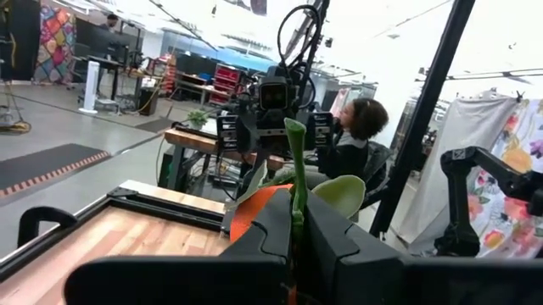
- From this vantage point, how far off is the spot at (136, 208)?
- Roughly 0.72 m.
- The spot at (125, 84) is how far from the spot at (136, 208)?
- They're about 5.38 m apart.
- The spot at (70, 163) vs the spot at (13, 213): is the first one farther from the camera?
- Yes
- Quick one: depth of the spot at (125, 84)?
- Looks like 5.26 m.
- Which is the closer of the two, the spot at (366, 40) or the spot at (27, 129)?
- Looks like the spot at (27, 129).
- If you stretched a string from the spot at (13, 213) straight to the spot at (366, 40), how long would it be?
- The distance is about 5.15 m.
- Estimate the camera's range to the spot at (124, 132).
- 4.05 m from the camera.
